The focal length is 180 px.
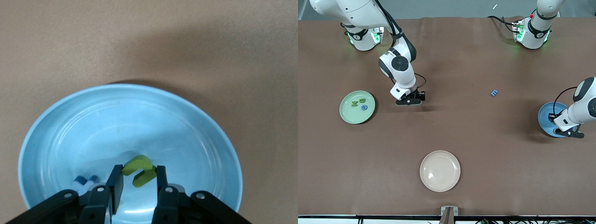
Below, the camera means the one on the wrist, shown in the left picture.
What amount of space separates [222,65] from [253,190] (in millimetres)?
133

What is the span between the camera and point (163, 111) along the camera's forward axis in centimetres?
15.4

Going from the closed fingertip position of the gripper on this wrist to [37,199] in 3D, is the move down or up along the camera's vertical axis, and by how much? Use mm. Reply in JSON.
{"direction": "down", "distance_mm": 22}

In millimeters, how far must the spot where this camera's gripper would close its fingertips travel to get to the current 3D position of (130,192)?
32

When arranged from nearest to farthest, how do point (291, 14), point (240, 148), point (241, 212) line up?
point (291, 14)
point (240, 148)
point (241, 212)

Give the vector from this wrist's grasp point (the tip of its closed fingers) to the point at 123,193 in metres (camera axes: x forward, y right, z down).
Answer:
(0.024, -0.018, 0.021)

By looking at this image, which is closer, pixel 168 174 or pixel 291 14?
pixel 291 14

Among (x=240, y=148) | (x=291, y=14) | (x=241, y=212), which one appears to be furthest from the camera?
(x=241, y=212)

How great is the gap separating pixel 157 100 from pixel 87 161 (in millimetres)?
96

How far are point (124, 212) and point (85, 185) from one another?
54 millimetres

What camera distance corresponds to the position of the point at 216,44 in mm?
145

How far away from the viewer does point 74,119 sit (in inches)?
6.33

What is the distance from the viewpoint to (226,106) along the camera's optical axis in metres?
0.160

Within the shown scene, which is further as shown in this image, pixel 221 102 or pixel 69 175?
pixel 69 175

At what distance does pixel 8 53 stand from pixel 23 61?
1.3cm

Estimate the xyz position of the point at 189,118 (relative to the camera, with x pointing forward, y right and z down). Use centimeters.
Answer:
(14.8, 3.2, 0.4)

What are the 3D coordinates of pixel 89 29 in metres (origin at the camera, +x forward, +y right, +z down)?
(0.146, -0.050, -0.069)

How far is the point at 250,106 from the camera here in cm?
15.9

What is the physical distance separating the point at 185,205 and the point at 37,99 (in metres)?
0.155

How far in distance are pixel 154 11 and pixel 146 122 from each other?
0.091m

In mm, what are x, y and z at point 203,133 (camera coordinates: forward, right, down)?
(153, 45, 16)

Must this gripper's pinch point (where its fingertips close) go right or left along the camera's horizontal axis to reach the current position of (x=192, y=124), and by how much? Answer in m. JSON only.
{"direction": "right", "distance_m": 0.046}

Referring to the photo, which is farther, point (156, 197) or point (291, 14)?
point (156, 197)

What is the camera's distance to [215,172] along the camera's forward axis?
168mm

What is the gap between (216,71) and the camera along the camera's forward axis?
151mm

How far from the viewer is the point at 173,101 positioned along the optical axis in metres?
0.137

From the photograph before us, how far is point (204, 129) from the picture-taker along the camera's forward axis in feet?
0.485
